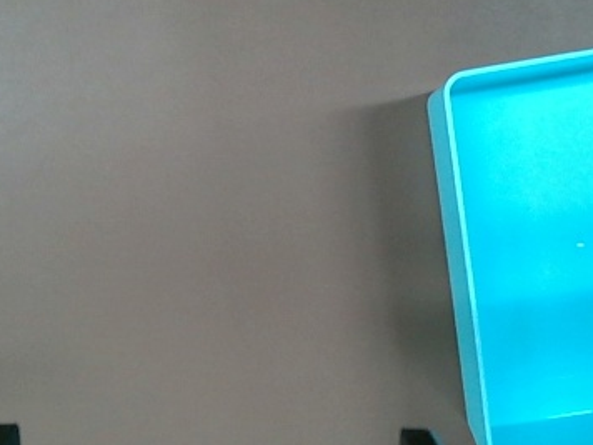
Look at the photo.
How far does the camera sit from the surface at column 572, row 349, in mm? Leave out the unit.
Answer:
581
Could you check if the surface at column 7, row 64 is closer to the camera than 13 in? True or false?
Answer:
False.
